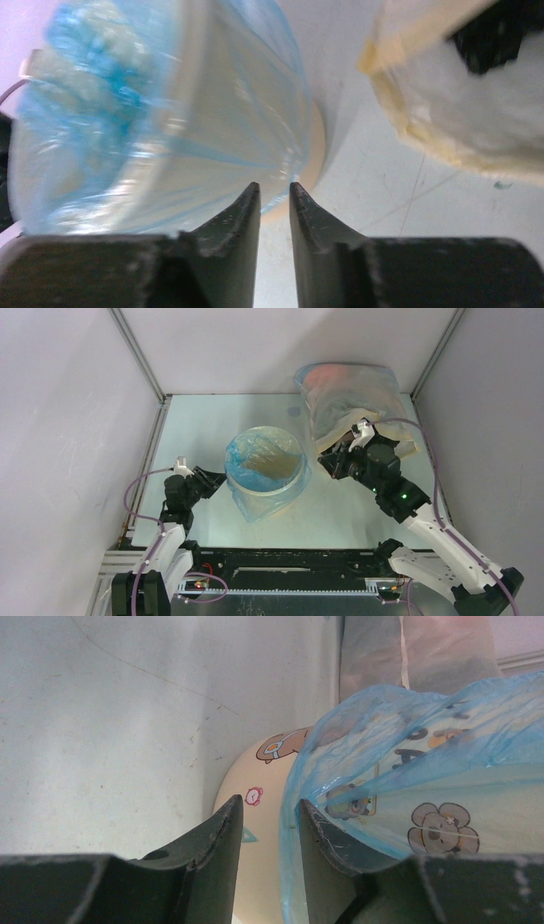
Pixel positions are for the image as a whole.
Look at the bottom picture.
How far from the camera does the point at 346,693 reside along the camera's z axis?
50.5cm

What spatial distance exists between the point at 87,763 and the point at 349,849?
0.531 feet

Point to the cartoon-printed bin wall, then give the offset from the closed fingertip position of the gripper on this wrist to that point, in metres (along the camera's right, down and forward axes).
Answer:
(263, 828), offset (-0.005, 0.022, 0.043)

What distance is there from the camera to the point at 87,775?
0.165 metres

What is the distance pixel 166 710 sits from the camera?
21.2 cm

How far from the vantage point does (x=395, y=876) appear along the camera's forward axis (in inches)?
1.57

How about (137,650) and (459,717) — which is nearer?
(459,717)

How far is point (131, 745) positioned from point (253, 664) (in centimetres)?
17.1

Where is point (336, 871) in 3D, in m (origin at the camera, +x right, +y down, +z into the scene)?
(0.014, 0.022, 0.061)

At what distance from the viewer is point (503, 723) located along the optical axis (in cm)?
13.6

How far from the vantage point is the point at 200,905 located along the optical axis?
6.5 centimetres

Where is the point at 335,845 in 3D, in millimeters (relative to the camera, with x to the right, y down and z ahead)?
(19, 23, 83)

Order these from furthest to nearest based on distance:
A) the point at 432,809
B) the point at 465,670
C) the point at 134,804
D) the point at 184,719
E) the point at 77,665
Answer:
the point at 465,670, the point at 184,719, the point at 134,804, the point at 77,665, the point at 432,809

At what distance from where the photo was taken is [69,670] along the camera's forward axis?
159 mm

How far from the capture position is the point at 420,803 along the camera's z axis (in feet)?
0.461

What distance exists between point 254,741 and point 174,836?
134mm

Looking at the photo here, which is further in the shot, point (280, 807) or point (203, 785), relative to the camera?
point (203, 785)

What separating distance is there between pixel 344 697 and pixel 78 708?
437 mm
